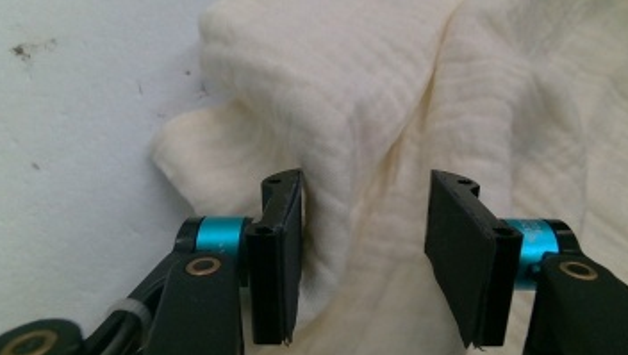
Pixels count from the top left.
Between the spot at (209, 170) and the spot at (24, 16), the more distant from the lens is the spot at (24, 16).
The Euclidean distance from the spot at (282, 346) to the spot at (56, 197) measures 77 millimetres.
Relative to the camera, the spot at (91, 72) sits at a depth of 133 millimetres.
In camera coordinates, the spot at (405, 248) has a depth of 107 millimetres.
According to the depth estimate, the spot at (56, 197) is 113 millimetres from the camera.
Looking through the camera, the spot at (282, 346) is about 106 millimetres away.
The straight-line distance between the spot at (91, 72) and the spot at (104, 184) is 42 millimetres.
